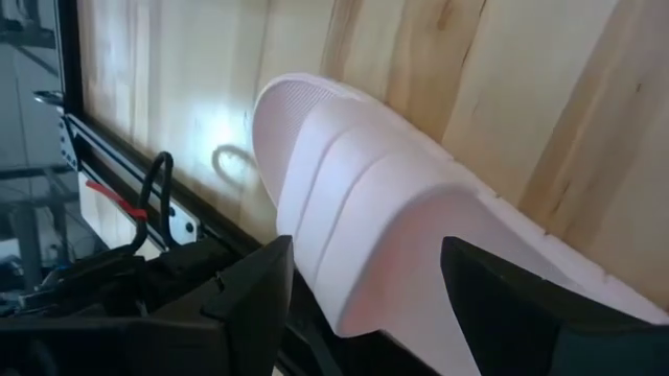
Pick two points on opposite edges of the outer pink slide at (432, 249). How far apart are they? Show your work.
Physical size ≈ 9.4 cm
Edge pixels: (373, 330), (482, 183)
Size in pixels = √((482 − 373)² + (330 − 183)²) = 183 px
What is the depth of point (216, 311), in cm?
6.0
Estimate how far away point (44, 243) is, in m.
2.762
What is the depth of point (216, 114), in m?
0.284
